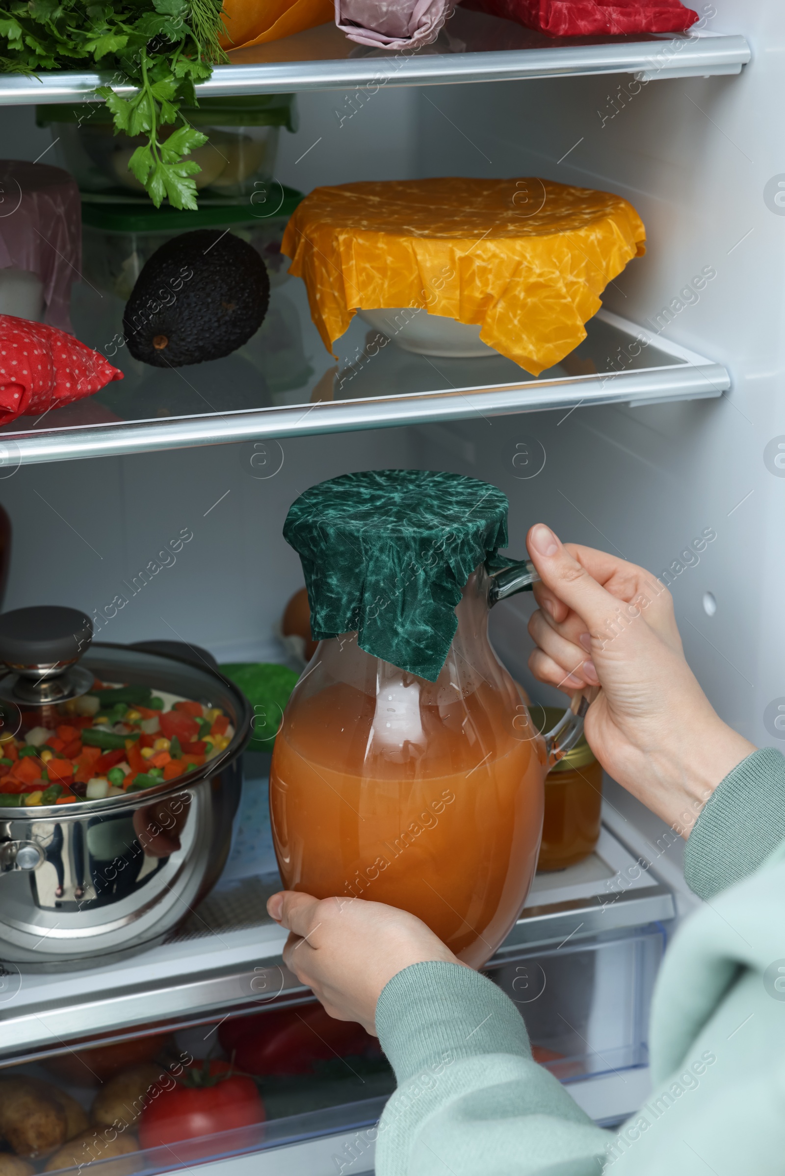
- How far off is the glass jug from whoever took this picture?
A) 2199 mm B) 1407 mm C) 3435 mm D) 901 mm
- D
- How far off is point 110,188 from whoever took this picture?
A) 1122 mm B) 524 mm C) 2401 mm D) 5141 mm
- A
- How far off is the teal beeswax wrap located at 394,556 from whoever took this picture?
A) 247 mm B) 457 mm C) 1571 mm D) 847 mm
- D
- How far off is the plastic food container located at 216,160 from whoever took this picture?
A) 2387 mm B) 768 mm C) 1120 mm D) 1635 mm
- C
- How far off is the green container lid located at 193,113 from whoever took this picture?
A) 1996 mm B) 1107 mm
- B
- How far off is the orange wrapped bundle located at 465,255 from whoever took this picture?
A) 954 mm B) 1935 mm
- A
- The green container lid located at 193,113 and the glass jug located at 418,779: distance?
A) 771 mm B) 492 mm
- B
